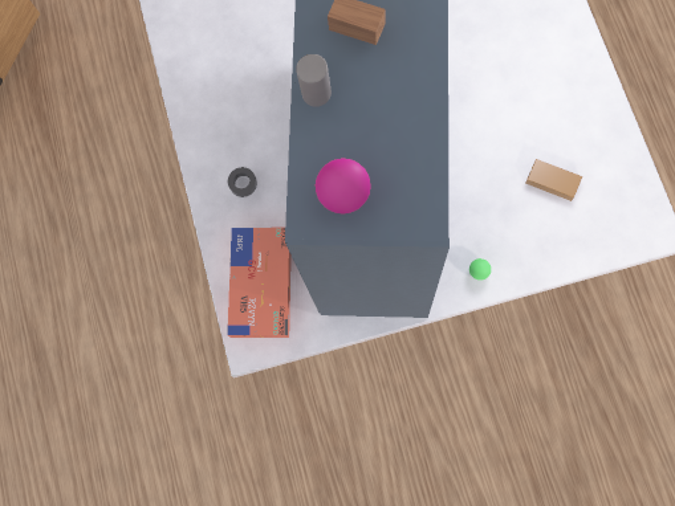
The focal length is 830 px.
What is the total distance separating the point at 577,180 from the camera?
5.120ft

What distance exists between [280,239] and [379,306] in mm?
247

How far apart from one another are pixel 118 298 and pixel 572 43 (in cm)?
130.1

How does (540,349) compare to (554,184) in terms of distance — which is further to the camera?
(540,349)

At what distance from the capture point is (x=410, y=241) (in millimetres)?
1017

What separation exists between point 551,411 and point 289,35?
1109 millimetres

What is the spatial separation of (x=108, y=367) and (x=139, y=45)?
3.078 feet

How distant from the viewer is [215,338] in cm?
216.6

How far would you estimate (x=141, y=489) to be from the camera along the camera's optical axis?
2085 millimetres

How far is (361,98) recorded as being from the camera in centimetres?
106.5

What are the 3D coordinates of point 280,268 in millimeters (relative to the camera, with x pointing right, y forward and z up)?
(-107, 1545, -29)

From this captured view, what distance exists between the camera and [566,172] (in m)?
1.565

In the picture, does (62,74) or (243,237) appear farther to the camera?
(62,74)

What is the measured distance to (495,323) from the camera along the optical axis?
2.135 m

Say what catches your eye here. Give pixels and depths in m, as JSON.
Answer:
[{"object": "ball", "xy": [342, 186], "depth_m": 0.971}, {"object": "block", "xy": [357, 19], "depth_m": 1.053}, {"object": "box", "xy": [259, 284], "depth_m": 1.540}]

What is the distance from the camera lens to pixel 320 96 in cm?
103.6

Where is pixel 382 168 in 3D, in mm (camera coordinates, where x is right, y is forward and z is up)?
(56, 1042, 105)
